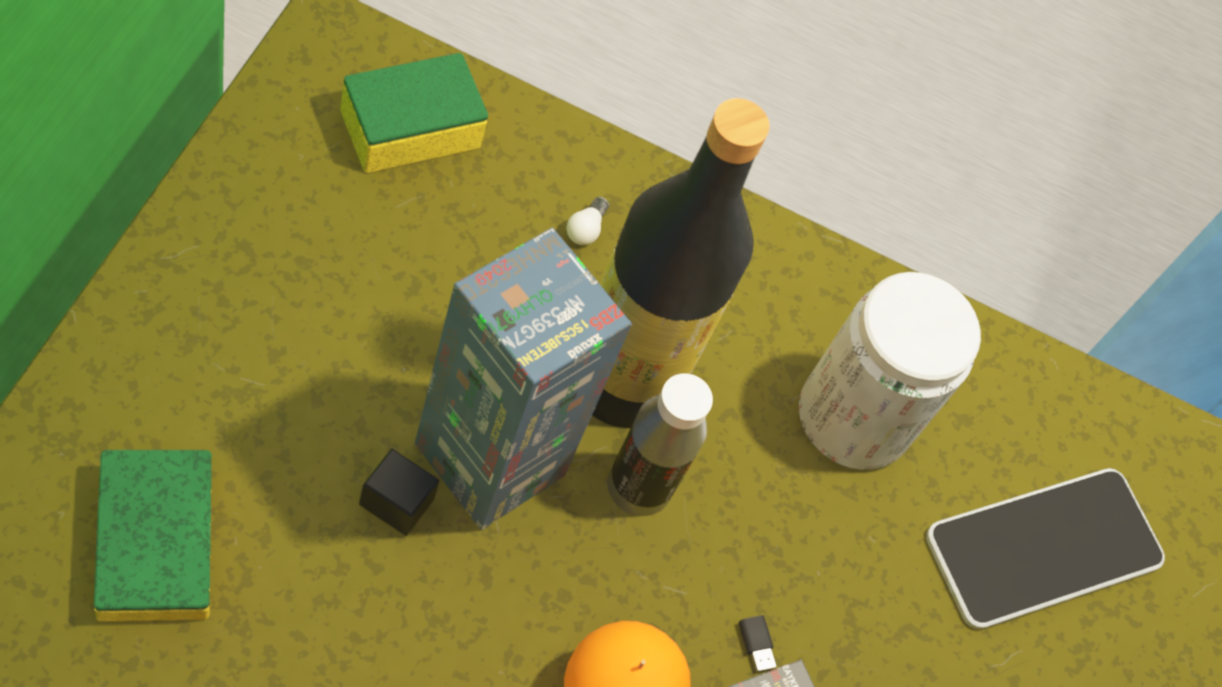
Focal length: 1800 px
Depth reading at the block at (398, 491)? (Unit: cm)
110 cm
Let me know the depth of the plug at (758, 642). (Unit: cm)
112 cm
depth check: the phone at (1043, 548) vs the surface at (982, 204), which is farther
the surface at (982, 204)
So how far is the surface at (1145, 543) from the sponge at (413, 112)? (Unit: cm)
57 cm
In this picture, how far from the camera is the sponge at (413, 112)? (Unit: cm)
122 cm
